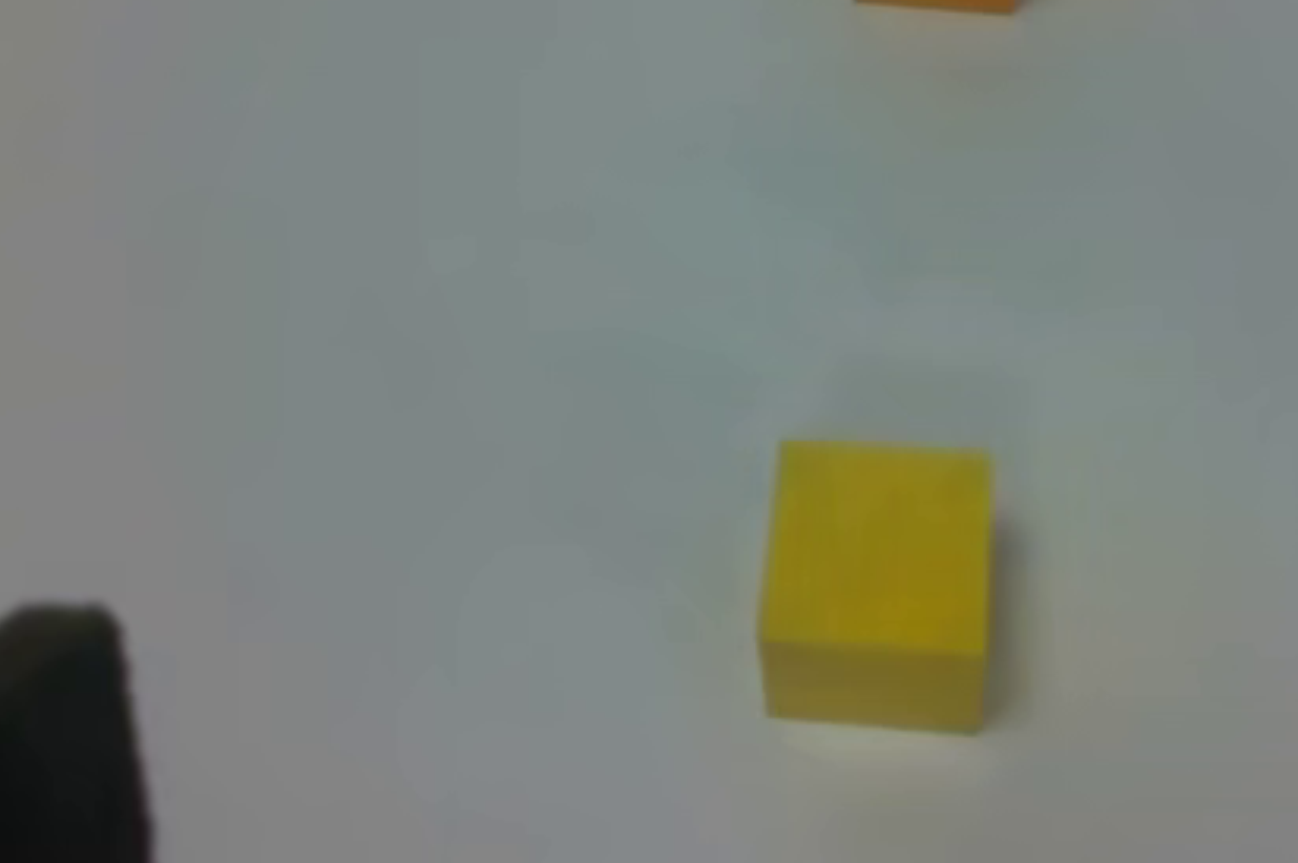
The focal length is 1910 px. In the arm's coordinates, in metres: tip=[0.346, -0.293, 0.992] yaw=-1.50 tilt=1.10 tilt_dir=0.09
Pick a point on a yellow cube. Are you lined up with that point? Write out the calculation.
Yellow cube: at (880, 584)
Going straight down, the gripper lands: below the picture
Error right in the picture ≈ 0.021 m
Error up in the picture ≈ 0.099 m
Picture right, in the arm's axes = (cos(yaw), sin(yaw)) = (cos(-1.50), sin(-1.50)) = (0.071, -0.997)
Picture up, in the arm's axes = (-sin(yaw), cos(yaw)) = (0.997, 0.071)
Move = error right × picture right + error up × picture up = 0.021 × (0.071, -0.997) + 0.099 × (0.997, 0.071) = (0.100, -0.014) m
Target = tip + move = (0.346, -0.293) + (0.100, -0.014) = (0.446, -0.307) m
Distance to move = √(0.100² + (-0.014)²) = 0.101 m
Lined up (within 0.02 m)? 0.101 ≥ 0.02, so no
